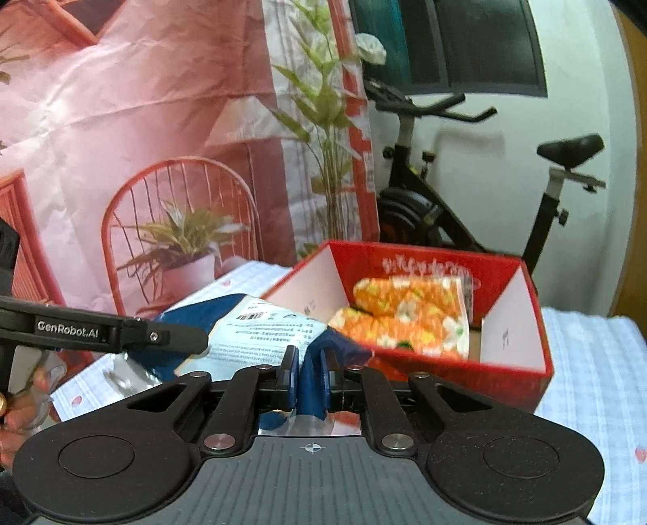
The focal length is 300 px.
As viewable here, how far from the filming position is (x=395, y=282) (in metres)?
0.443

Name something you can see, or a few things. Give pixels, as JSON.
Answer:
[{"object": "red box", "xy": [521, 363]}]

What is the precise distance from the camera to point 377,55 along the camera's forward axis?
119.3 centimetres

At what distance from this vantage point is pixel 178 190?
0.630m

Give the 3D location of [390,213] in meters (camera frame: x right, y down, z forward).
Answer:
(0.331, -0.283, 1.177)

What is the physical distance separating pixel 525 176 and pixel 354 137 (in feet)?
2.382

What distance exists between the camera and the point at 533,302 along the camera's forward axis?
0.265 metres

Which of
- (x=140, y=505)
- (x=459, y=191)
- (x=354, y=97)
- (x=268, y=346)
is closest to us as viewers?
(x=140, y=505)

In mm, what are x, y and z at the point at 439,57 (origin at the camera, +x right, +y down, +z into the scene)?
(631, -1092, 1051)

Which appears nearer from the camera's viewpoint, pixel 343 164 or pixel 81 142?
pixel 81 142

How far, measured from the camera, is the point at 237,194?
0.737 meters

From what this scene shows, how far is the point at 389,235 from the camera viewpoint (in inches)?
48.09

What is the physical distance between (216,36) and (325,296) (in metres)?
0.695

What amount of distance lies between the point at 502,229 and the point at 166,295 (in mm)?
1279

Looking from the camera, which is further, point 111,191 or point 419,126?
point 419,126

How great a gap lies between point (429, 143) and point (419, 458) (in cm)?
144.5

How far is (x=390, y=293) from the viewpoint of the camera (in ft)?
1.439

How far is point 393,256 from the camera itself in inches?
17.28
